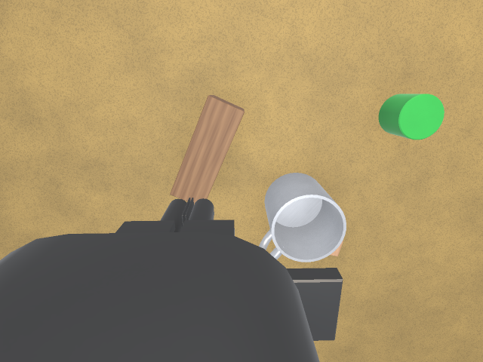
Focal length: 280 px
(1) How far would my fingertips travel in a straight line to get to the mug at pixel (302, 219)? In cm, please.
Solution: 24.1 centimeters.
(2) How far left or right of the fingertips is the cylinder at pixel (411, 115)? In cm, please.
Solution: 20.1 centimeters to the right.
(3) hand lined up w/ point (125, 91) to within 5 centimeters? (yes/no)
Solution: No.
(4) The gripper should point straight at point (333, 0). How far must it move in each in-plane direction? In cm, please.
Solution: 12.5 centimeters to the right, then 14.6 centimeters up.
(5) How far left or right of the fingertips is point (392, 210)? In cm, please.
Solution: 22.6 centimeters to the right.
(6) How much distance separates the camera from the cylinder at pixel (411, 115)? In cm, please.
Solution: 27.9 centimeters.
